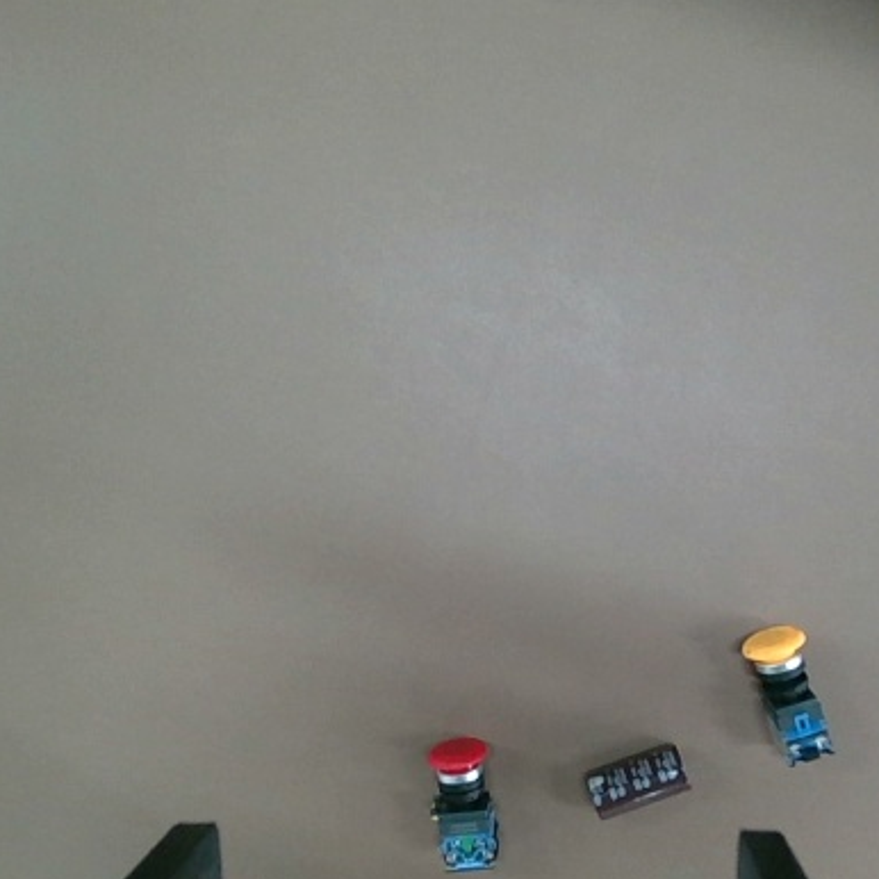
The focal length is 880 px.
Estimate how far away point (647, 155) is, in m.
0.54
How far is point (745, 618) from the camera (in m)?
0.56
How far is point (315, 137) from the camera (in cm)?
53.6
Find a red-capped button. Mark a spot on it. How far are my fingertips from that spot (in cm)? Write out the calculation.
Where the fingertips would meet: pixel (487, 852), depth ≈ 16.4 cm
Red-capped button: pixel (461, 754), depth ≈ 54.8 cm
Ahead = object depth - fingertip depth = 54.8 - 16.4 = 38.4 cm
Right of the fingertips ≈ -4.1 cm
Down from the fingertips ≈ 7.9 cm
Straight-line distance = √(ahead² + right² + down²) = √(38.4² + (-4.1)² + 7.9²) = 39.4 cm
